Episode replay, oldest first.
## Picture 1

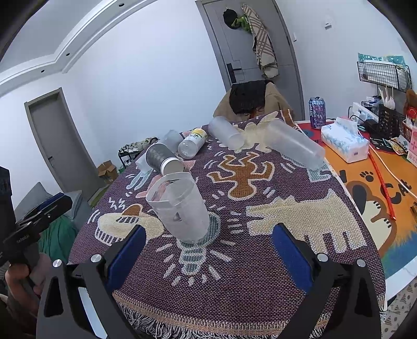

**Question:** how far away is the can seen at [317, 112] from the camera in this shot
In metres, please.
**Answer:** 0.427 m

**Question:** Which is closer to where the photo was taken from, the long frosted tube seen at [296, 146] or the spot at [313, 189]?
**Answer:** The spot at [313, 189]

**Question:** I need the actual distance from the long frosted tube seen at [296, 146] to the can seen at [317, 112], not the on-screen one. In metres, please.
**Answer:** 0.262 m

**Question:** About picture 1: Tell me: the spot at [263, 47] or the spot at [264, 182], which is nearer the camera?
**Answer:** The spot at [264, 182]

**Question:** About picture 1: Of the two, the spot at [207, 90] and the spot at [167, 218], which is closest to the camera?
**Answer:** The spot at [167, 218]

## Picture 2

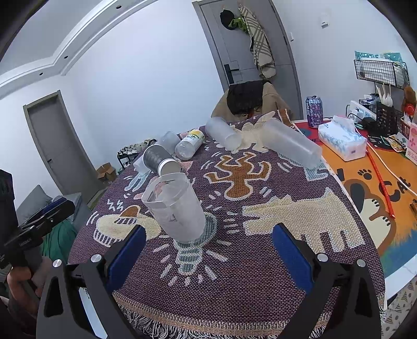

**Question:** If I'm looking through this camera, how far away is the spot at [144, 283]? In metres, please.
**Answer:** 0.200 m

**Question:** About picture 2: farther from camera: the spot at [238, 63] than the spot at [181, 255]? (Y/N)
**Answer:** Y

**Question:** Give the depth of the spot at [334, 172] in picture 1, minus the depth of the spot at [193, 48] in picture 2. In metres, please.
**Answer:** -1.077 m

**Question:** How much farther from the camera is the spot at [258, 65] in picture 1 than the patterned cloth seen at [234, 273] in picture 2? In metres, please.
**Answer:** 1.140 m

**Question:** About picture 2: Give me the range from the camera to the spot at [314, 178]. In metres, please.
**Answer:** 0.278 m

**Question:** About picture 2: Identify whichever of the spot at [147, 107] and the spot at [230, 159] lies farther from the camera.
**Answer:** The spot at [147, 107]

